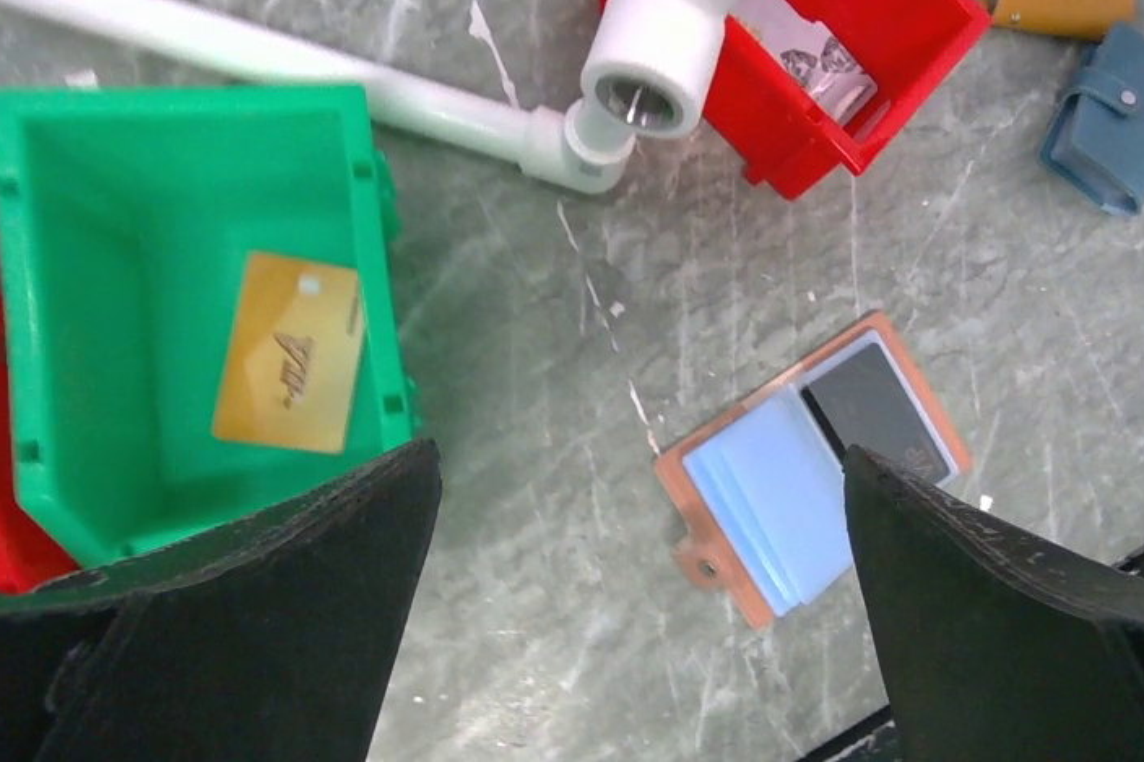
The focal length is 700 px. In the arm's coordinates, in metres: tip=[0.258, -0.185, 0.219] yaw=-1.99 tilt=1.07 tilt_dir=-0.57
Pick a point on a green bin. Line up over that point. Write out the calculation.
Green bin: at (80, 177)
Going straight down, the gripper lands at: (541, 474)
Gap right in the picture ≈ -0.182 m
Gap up in the picture ≈ 0.106 m
Picture right, in the arm's axes = (cos(yaw), sin(yaw)) = (cos(-1.99), sin(-1.99)) = (-0.407, -0.913)
Picture up, in the arm's axes = (-sin(yaw), cos(yaw)) = (0.913, -0.407)
Move = gap right · picture right + gap up · picture up = -0.182 · (-0.407, -0.913) + 0.106 · (0.913, -0.407) = (0.171, 0.123) m
Target = tip + move = (0.258, -0.185) + (0.171, 0.123) = (0.429, -0.062) m
Length of the move = √(0.171² + 0.123²) = 0.211 m
Lined up before moving (within 0.02 m)? 0.211 ≥ 0.02, so no
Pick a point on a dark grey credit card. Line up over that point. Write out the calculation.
Dark grey credit card: at (879, 408)
Going straight down, the gripper lands at: (541, 474)
Gap right in the picture ≈ 0.179 m
Gap up in the picture ≈ 0.039 m
Picture right, in the arm's axes = (cos(yaw), sin(yaw)) = (cos(-1.99), sin(-1.99)) = (-0.407, -0.913)
Picture up, in the arm's axes = (-sin(yaw), cos(yaw)) = (0.913, -0.407)
Move = gap right · picture right + gap up · picture up = 0.179 · (-0.407, -0.913) + 0.039 · (0.913, -0.407) = (-0.037, -0.179) m
Target = tip + move = (0.258, -0.185) + (-0.037, -0.179) = (0.221, -0.364) m
Length of the move = √((-0.037)² + (-0.179)²) = 0.183 m
Lined up before moving (within 0.02 m)? 0.183 ≥ 0.02, so no
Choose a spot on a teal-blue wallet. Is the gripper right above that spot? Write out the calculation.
Teal-blue wallet: at (1113, 121)
Going straight down, the gripper lands at: (541, 474)
Gap right in the picture ≈ 0.341 m
Gap up in the picture ≈ 0.225 m
Picture right, in the arm's axes = (cos(yaw), sin(yaw)) = (cos(-1.99), sin(-1.99)) = (-0.407, -0.913)
Picture up, in the arm's axes = (-sin(yaw), cos(yaw)) = (0.913, -0.407)
Move = gap right · picture right + gap up · picture up = 0.341 · (-0.407, -0.913) + 0.225 · (0.913, -0.407) = (0.067, -0.403) m
Target = tip + move = (0.258, -0.185) + (0.067, -0.403) = (0.325, -0.588) m
Length of the move = √(0.067² + (-0.403)²) = 0.409 m
Lined up (within 0.02 m)? 0.409 ≥ 0.02, so no
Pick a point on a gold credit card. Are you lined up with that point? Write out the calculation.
Gold credit card: at (290, 351)
Going straight down, the gripper lands at: (541, 474)
Gap right in the picture ≈ -0.115 m
Gap up in the picture ≈ 0.053 m
Picture right, in the arm's axes = (cos(yaw), sin(yaw)) = (cos(-1.99), sin(-1.99)) = (-0.407, -0.913)
Picture up, in the arm's axes = (-sin(yaw), cos(yaw)) = (0.913, -0.407)
Move = gap right · picture right + gap up · picture up = -0.115 · (-0.407, -0.913) + 0.053 · (0.913, -0.407) = (0.095, 0.083) m
Target = tip + move = (0.258, -0.185) + (0.095, 0.083) = (0.353, -0.102) m
Length of the move = √(0.095² + 0.083²) = 0.126 m
Lined up (within 0.02 m)? 0.126 ≥ 0.02, so no
